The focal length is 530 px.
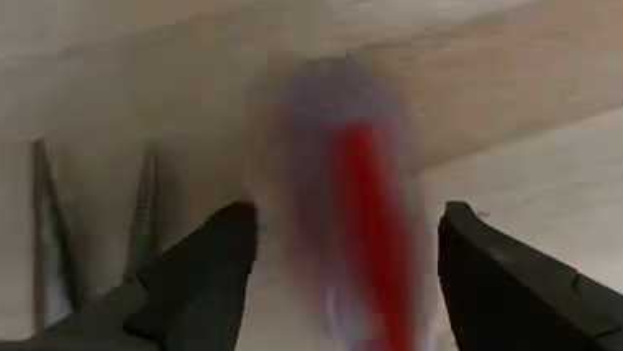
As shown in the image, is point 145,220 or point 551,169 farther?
point 551,169

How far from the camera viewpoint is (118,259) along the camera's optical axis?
106 millimetres

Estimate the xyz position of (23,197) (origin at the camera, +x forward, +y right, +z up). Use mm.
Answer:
(96, -53, -4)

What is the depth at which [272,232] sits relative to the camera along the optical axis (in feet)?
0.369

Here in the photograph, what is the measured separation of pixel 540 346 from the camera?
70mm

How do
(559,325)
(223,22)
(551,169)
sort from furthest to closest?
(551,169) > (223,22) > (559,325)

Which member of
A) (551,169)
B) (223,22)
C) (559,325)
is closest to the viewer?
(559,325)

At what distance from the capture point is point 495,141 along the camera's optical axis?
4.67 inches

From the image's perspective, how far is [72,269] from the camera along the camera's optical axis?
0.340 feet

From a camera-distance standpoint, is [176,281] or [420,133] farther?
[420,133]

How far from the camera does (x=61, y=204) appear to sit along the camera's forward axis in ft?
0.324

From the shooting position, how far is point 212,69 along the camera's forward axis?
0.097 meters

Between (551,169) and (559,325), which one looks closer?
(559,325)

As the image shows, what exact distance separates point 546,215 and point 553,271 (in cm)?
5.7

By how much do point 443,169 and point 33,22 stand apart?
0.281 feet

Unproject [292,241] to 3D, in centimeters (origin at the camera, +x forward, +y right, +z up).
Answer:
(11.4, -0.4, -1.4)

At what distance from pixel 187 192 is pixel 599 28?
9.4 centimetres

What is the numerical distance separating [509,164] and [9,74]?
0.339ft

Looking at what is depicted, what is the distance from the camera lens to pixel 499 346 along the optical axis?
0.081m

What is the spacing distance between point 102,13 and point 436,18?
2.48 inches

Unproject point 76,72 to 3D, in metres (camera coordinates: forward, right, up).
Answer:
(0.091, -0.041, 0.018)

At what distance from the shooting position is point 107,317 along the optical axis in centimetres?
6.3

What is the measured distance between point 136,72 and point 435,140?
0.205 feet
